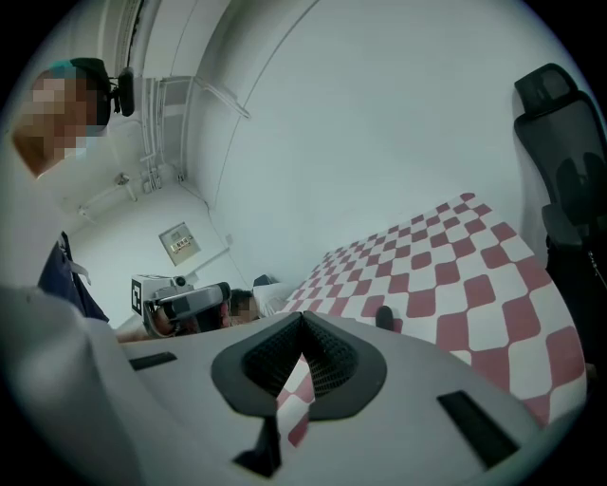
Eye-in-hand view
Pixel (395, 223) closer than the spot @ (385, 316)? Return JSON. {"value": false}
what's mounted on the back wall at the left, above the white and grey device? a small framed sign or picture
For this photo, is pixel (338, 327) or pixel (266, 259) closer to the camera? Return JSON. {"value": "pixel (338, 327)"}
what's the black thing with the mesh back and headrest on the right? an office chair
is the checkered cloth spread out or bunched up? spread out
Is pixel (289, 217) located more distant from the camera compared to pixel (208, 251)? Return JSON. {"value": false}
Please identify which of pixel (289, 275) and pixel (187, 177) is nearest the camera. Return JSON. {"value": "pixel (289, 275)"}
